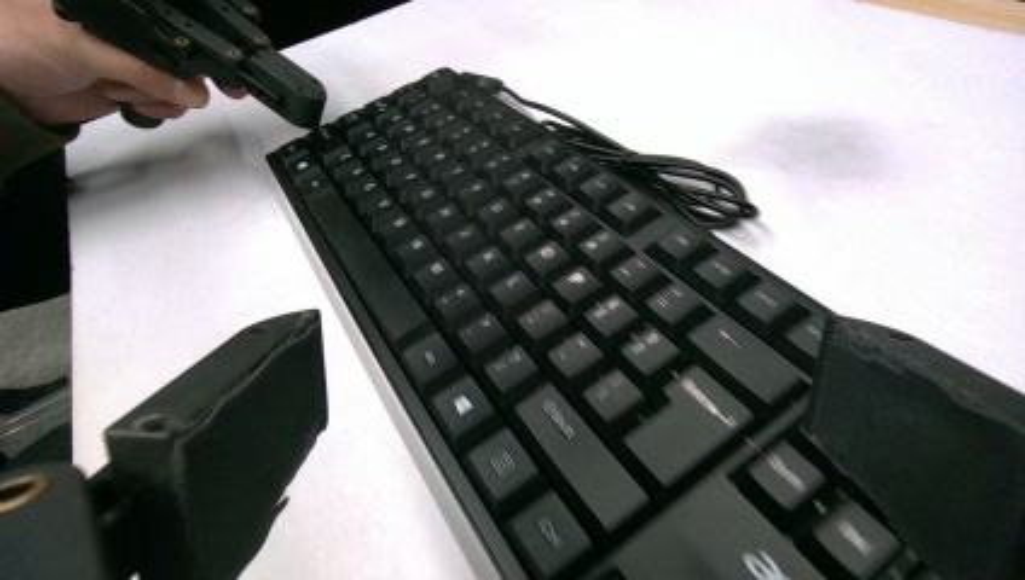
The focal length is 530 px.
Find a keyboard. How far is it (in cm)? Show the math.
Pixel: (595, 349)
Endpoints: (433, 460), (768, 270)
Apparent span = sqrt((768 - 433)^2 + (460 - 270)^2) = 385 px
True span: about 12.8 cm
Distance = focal length * true span / apparent span = 530 * 12.8 / 385 = 17.6 cm
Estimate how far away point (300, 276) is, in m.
0.255
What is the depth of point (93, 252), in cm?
30.3
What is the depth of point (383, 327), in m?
0.199
